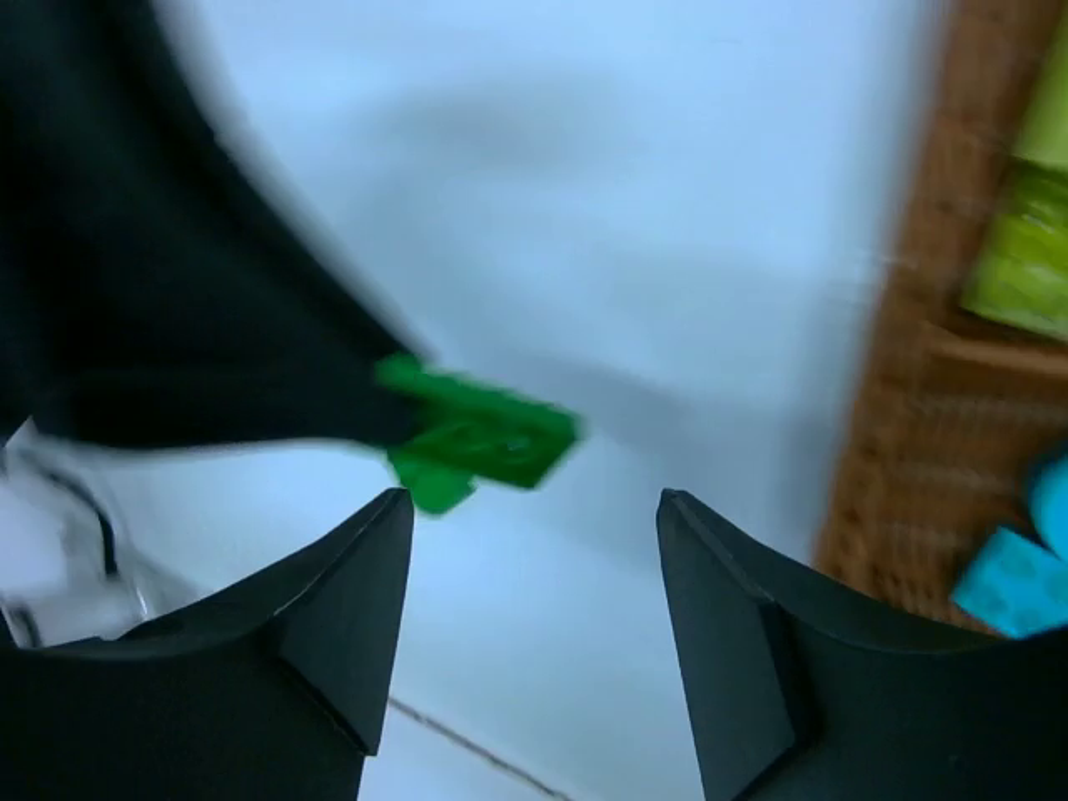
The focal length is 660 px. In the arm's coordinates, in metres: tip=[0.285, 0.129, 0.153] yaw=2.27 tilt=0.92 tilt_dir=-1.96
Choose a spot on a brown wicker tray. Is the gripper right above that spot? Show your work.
Brown wicker tray: pixel (962, 401)
Where the gripper would land: (736, 431)
Error right in the image ≈ 0.086 m
Error up in the image ≈ 0.015 m
Image right, in the arm's axes = (cos(yaw), sin(yaw)) = (cos(2.27), sin(2.27)) = (-0.644, 0.765)
Image up, in the arm's axes = (-sin(yaw), cos(yaw)) = (-0.765, -0.644)
Move = error right · image right + error up · image up = 0.086 · (-0.644, 0.765) + 0.015 · (-0.765, -0.644) = (-0.067, 0.056) m
Target = tip + move = (0.285, 0.129) + (-0.067, 0.056) = (0.218, 0.185) m
Distance to move = √((-0.067)² + 0.056²) = 0.087 m
Lined up (within 0.02 m)? 0.087 ≥ 0.02, so no
